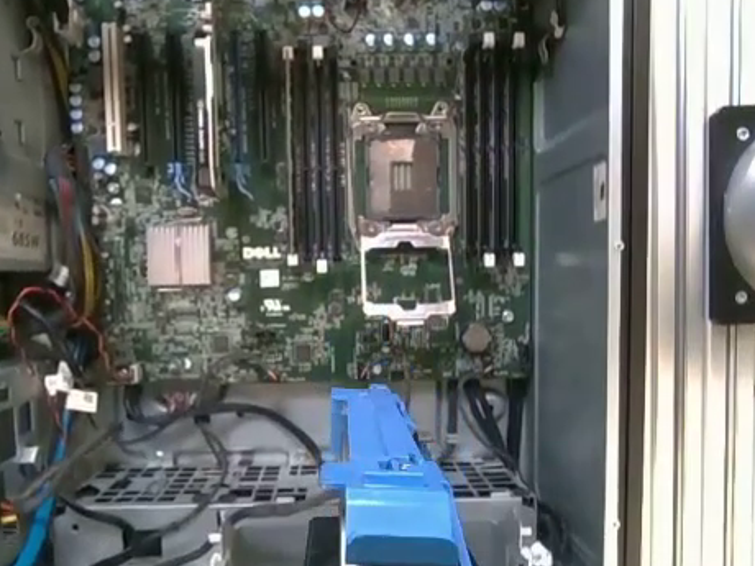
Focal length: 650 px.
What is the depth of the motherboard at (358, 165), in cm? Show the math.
True size ~ 30.9 cm
Opposite edges: (91, 169), (530, 163)
Apparent size = sqrt((530 - 91)**2 + (169 - 163)**2) = 439 px
Distance = focal length * true size / apparent size = 650 * 30.9 / 439 = 45.8 cm
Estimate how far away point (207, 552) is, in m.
0.39
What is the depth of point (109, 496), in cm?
42.2
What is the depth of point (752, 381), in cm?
50.6
